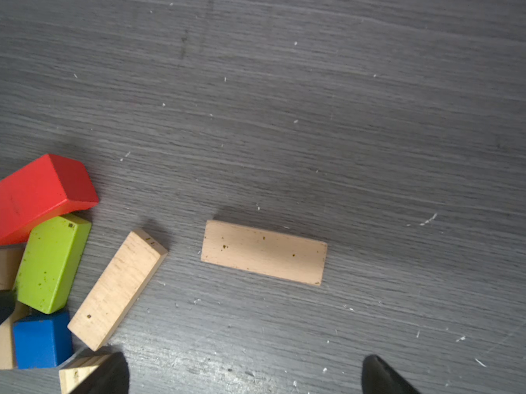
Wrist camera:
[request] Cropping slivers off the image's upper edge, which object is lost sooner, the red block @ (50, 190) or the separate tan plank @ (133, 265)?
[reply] the red block
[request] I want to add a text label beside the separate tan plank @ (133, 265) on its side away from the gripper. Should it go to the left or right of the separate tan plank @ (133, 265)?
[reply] left
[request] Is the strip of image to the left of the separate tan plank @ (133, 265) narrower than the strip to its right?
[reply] yes
